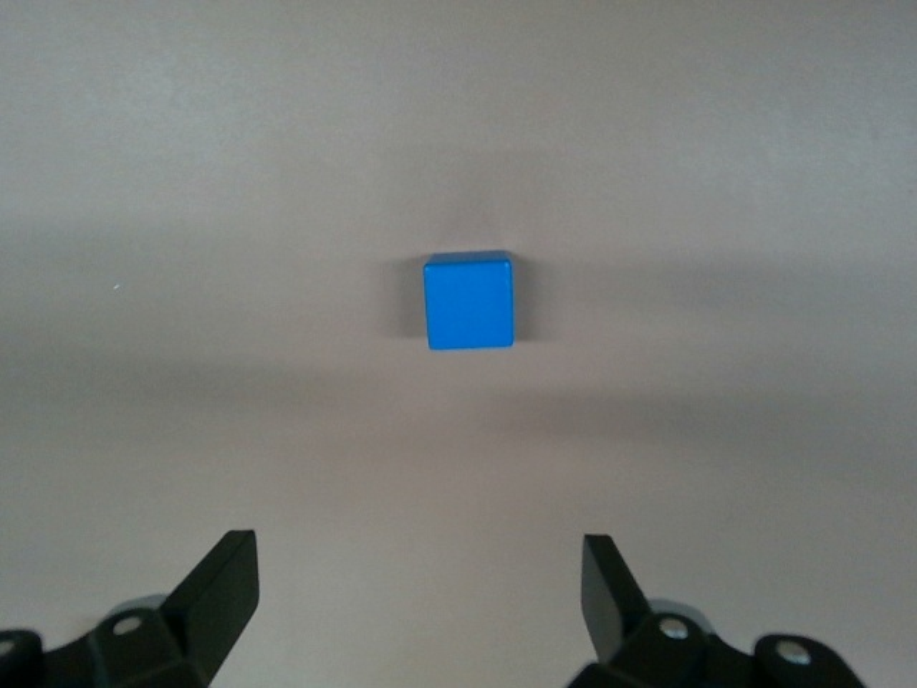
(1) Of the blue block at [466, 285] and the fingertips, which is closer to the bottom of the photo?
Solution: The fingertips.
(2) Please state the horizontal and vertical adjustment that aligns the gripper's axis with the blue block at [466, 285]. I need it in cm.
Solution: 1.5 centimeters to the right, 7.6 centimeters up.
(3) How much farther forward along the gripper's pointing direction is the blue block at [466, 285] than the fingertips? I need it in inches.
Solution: 6.1 inches.
